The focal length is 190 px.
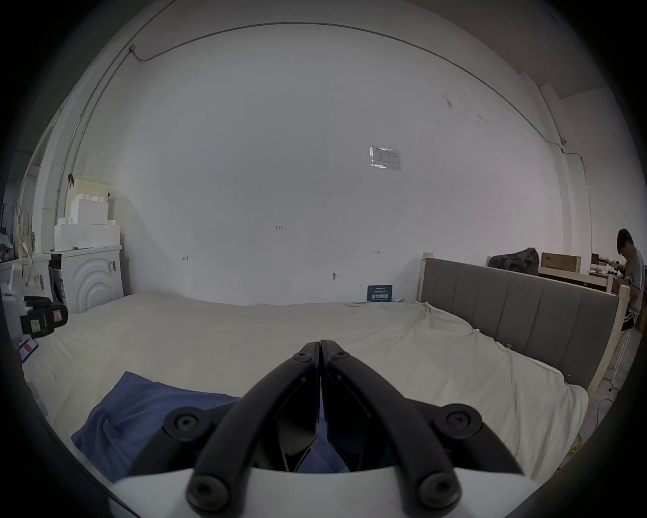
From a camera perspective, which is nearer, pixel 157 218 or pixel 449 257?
pixel 157 218

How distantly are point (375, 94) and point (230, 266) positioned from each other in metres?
1.599

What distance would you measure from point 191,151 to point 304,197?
871 millimetres

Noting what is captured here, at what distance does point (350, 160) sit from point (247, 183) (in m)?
0.658

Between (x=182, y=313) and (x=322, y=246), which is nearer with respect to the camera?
(x=182, y=313)

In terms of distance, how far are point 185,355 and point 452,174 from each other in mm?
1908

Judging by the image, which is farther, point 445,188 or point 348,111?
point 445,188

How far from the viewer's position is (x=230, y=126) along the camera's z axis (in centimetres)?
97.8

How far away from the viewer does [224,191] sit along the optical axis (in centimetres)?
103.2

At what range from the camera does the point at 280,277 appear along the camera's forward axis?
1126mm

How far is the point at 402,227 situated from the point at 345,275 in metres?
0.487

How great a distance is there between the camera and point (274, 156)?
1045mm

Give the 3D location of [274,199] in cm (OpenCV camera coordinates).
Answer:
(-29.0, -35.3, 107.6)

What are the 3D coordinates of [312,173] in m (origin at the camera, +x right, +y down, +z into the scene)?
(-0.068, -0.517, 1.085)

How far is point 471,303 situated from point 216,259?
4.587 feet

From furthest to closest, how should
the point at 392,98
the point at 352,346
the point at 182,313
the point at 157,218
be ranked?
1. the point at 392,98
2. the point at 157,218
3. the point at 182,313
4. the point at 352,346

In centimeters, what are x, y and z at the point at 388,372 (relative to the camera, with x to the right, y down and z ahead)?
(19.6, 33.8, 49.3)

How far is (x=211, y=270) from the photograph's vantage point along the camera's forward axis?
3.520ft

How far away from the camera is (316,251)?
44.79 inches

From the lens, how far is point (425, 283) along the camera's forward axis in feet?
3.565

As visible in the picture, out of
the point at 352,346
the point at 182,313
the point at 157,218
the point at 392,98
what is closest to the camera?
the point at 352,346

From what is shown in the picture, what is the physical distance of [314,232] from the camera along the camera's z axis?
3.691ft

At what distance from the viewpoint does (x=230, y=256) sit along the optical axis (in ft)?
3.541
